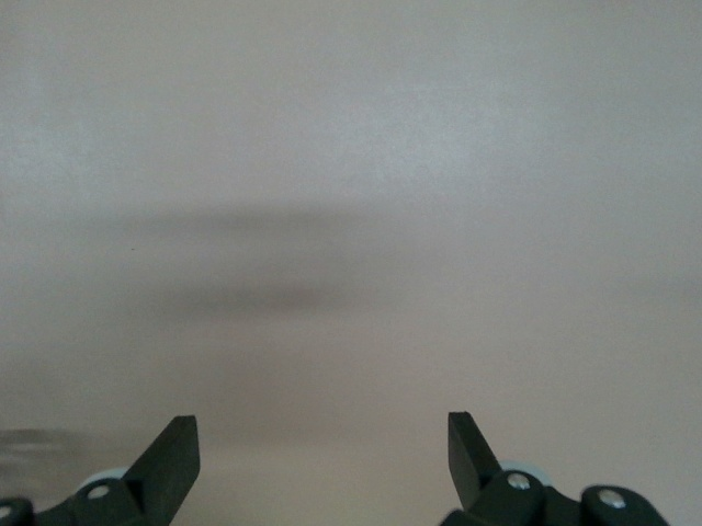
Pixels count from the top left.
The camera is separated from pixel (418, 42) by 48.2 centimetres.
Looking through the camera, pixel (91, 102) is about 49.6 centimetres away.
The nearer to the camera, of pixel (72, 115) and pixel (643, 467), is pixel (72, 115).
